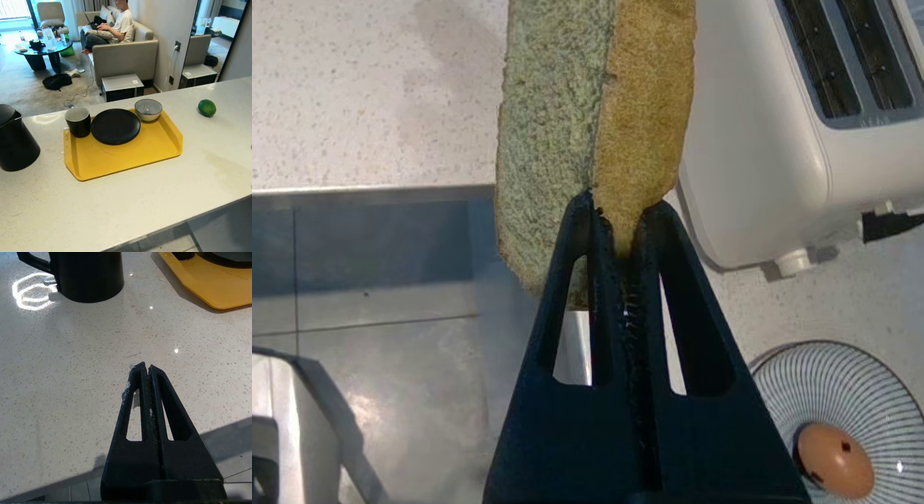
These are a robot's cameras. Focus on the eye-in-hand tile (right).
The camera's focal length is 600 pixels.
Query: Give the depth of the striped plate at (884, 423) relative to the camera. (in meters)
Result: 0.477 meters
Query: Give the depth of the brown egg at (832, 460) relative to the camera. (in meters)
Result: 0.427 meters
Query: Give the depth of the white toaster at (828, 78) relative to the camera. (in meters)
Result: 0.362 meters
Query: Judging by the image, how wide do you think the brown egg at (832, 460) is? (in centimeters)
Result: 4.2 centimeters
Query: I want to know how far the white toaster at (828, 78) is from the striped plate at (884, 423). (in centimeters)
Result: 28.7 centimeters
